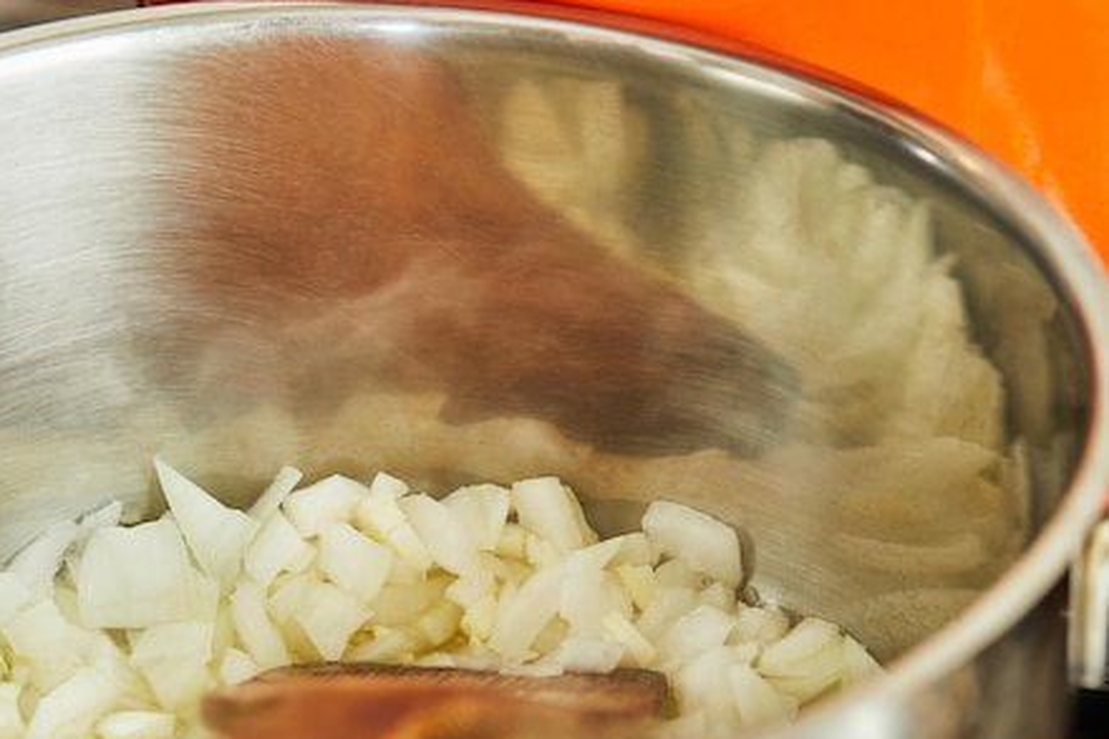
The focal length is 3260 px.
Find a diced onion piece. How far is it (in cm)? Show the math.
Position in the image: (137, 576)
Opposite edges: (74, 578), (202, 576)
Size in the image = √((202 - 74)² + (578 - 576)²) = 128 px
Actual size ≈ 2.3 cm
Distance = focal length × actual size / size in the image = 3260 × 2.3 / 128 = 58.6 cm
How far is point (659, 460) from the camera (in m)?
0.592
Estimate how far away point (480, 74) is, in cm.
56.6
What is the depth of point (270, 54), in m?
0.568
